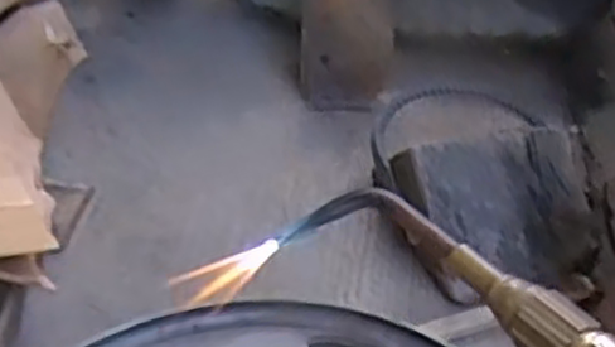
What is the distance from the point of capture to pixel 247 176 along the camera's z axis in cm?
106.5

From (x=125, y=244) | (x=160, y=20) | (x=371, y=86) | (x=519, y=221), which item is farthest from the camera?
(x=160, y=20)

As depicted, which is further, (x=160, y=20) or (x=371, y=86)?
(x=160, y=20)

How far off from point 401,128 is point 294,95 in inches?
5.62

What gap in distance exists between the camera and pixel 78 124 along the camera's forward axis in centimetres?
111.5

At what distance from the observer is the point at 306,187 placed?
104.2cm

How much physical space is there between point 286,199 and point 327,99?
0.585ft

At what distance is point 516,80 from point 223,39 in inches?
15.12

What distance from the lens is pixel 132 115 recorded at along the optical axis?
3.735 feet

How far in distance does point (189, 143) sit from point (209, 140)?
0.02m

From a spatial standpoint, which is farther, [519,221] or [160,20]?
[160,20]

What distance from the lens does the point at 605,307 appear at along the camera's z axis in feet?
2.91

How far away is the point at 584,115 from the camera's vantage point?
1.09 metres

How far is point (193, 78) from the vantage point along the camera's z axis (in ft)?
3.89

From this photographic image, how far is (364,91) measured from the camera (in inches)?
45.28

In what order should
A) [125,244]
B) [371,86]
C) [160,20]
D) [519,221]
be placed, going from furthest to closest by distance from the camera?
[160,20] > [371,86] > [125,244] > [519,221]

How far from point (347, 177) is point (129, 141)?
0.858 feet

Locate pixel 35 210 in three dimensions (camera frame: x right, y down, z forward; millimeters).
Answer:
(-247, 34, 862)

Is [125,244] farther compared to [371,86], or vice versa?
[371,86]

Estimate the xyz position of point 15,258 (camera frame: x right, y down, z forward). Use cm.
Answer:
(-25.2, 7.4, 81.5)

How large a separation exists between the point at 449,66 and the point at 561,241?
378 mm

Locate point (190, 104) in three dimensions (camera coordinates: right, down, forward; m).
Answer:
(-0.142, -0.084, 1.155)

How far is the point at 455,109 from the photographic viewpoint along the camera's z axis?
3.713 ft
